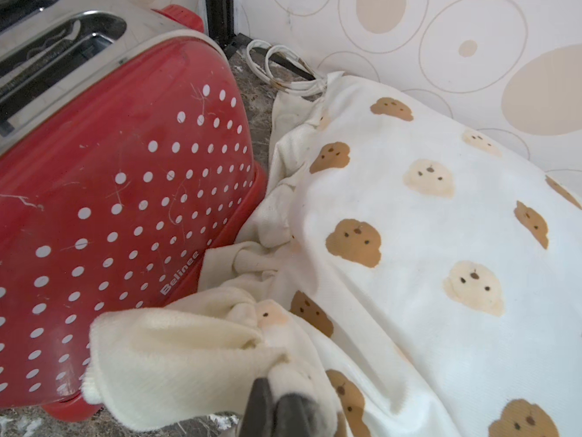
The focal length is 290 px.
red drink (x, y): not visible
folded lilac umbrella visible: no
